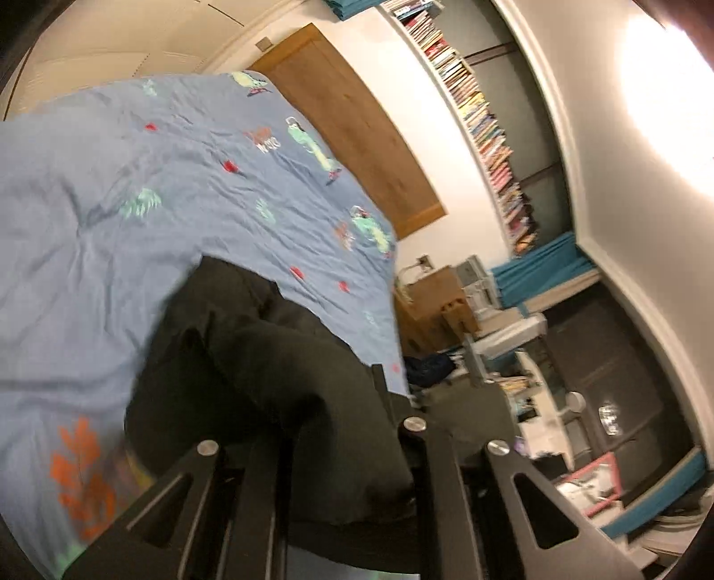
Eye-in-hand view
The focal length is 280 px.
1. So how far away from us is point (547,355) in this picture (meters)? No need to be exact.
2.02 m
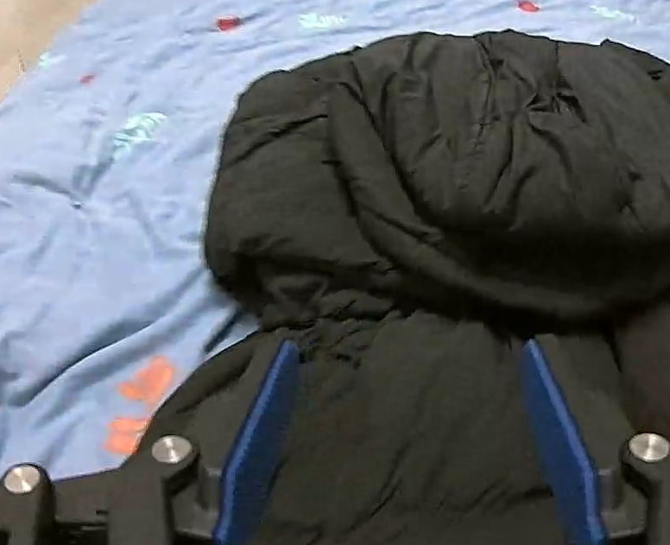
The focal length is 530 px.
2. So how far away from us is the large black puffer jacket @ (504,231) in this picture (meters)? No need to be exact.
0.29 m
